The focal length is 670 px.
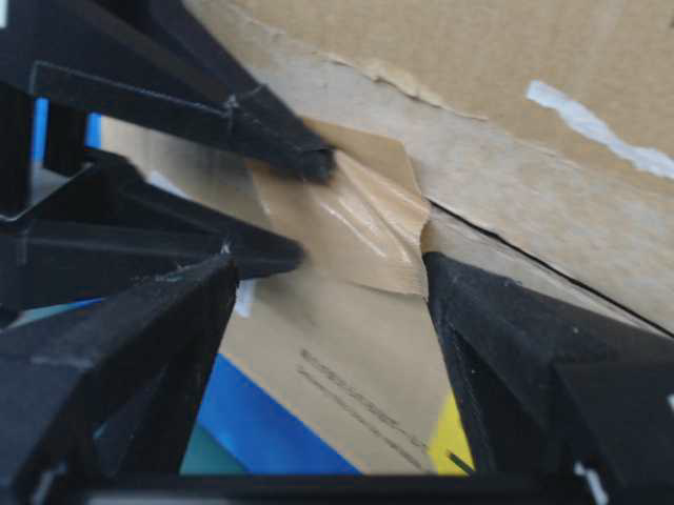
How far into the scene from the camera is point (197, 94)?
0.138 metres

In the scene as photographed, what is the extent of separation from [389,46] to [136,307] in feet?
0.268

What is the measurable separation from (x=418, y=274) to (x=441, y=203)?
0.055ft

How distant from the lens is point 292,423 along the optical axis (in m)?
0.381

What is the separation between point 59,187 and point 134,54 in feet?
0.175

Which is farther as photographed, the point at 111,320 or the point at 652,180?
the point at 652,180

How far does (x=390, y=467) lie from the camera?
19.6 cm

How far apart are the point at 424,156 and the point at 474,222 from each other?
1.8 cm

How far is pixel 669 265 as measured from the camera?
0.124 m

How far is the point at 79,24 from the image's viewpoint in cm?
13.0

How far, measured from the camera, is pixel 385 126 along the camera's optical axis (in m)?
0.154

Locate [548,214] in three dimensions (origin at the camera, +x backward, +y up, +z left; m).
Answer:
(-0.136, 0.007, -0.045)

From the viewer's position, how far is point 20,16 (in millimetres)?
129

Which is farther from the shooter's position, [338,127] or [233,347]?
[233,347]

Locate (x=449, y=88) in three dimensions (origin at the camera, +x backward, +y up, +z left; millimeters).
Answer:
(-141, 33, -26)

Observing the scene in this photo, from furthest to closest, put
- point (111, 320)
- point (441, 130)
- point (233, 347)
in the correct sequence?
point (233, 347), point (441, 130), point (111, 320)

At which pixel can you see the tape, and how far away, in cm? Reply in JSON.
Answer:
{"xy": [363, 225], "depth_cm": 16.1}

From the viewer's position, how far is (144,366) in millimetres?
92
